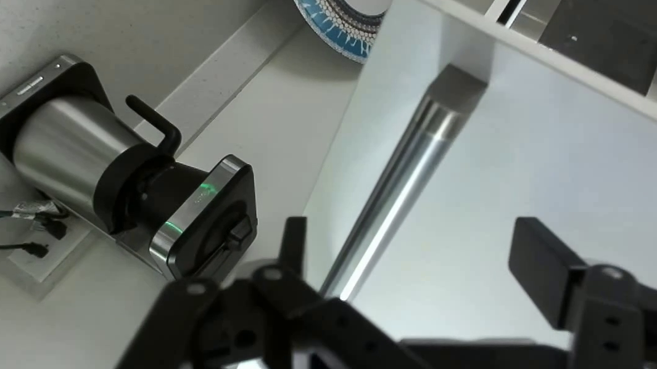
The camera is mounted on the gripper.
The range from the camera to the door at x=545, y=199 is 16.4 cm.
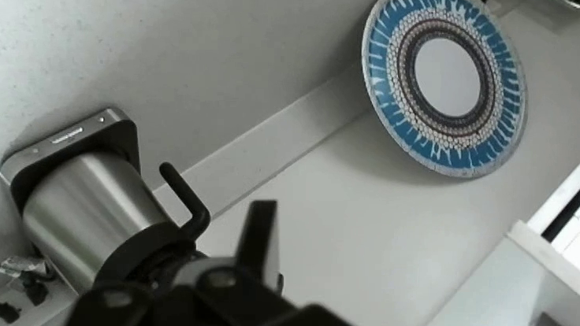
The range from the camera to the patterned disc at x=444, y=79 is 115.9 cm.
